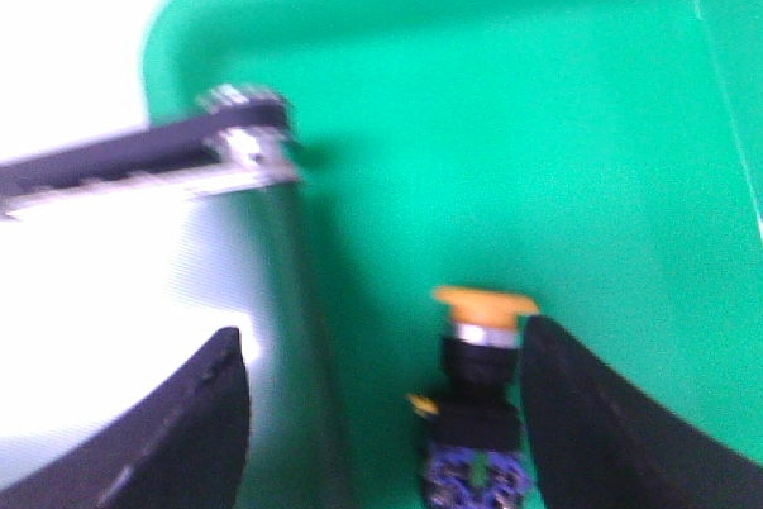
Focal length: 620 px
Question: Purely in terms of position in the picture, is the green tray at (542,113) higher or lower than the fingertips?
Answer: higher

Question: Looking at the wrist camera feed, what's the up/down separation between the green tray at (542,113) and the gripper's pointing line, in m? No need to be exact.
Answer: up 0.01 meters

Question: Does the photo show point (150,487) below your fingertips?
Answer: yes

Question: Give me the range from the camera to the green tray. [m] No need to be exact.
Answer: 0.27 meters

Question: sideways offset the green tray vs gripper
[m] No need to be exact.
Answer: right 0.07 meters

